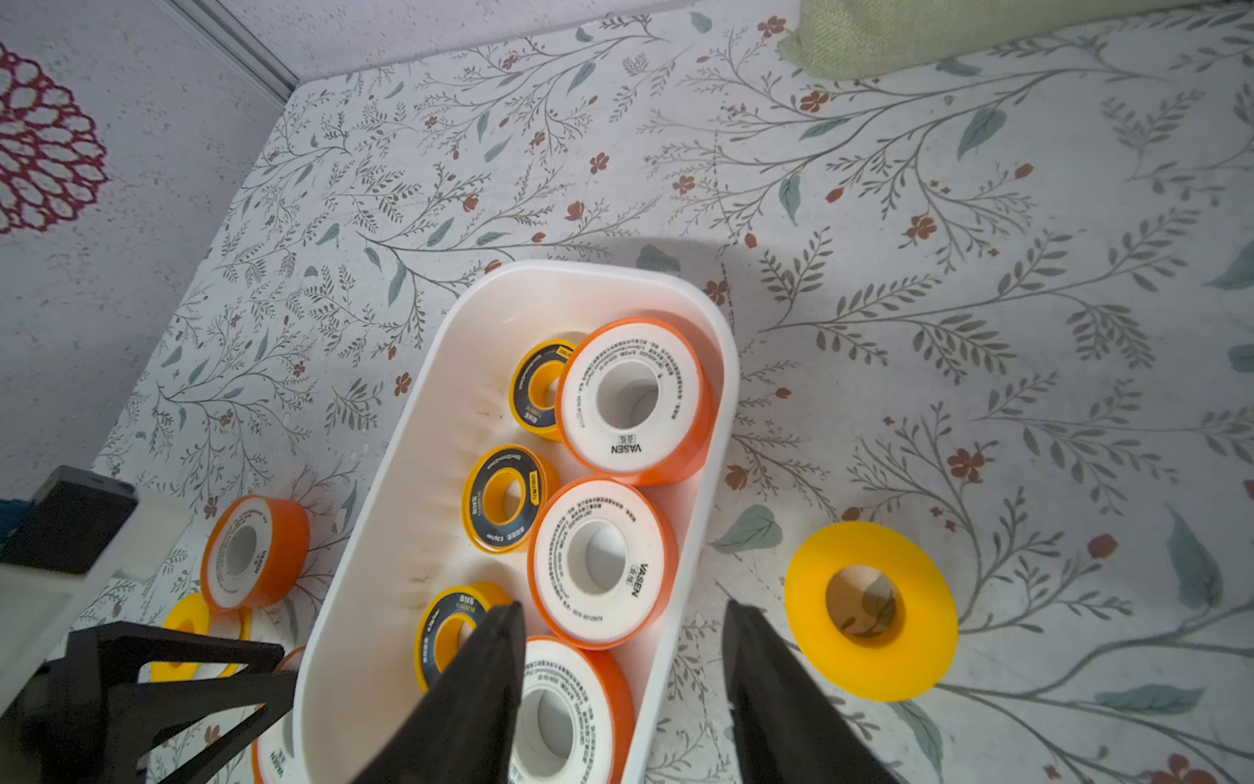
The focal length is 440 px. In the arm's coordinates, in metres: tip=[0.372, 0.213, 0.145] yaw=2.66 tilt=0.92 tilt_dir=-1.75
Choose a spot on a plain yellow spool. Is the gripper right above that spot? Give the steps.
Plain yellow spool: at (885, 668)
Spot straight below the gripper: (725, 607)
Gap right in the image ≈ 0.060 m
Gap up in the image ≈ -0.016 m
Image right, in the arm's axes = (cos(yaw), sin(yaw)) = (cos(2.66), sin(2.66)) = (-0.886, 0.463)
Image up, in the arm's axes = (-sin(yaw), cos(yaw)) = (-0.463, -0.886)
Move = gap right × image right + gap up × image up = 0.060 × (-0.886, 0.463) + (-0.016) × (-0.463, -0.886) = (-0.046, 0.042) m
Target = tip + move = (0.372, 0.213) + (-0.046, 0.042) = (0.326, 0.255) m
Distance to move = √((-0.046)² + 0.042²) = 0.062 m
Lined up (within 0.02 m)? 0.062 ≥ 0.02, so no
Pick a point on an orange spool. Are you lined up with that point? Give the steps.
Orange spool: at (258, 540)
Spot straight below the gripper: (725, 607)
Gap right in the image ≈ -0.315 m
Gap up in the image ≈ 0.033 m
Image right, in the arm's axes = (cos(yaw), sin(yaw)) = (cos(2.66), sin(2.66)) = (-0.886, 0.463)
Image up, in the arm's axes = (-sin(yaw), cos(yaw)) = (-0.463, -0.886)
Move = gap right × image right + gap up × image up = -0.315 × (-0.886, 0.463) + 0.033 × (-0.463, -0.886) = (0.264, -0.175) m
Target = tip + move = (0.372, 0.213) + (0.264, -0.175) = (0.636, 0.038) m
Distance to move = √(0.264² + (-0.175)²) = 0.317 m
Lined up (within 0.02 m)? 0.317 ≥ 0.02, so no
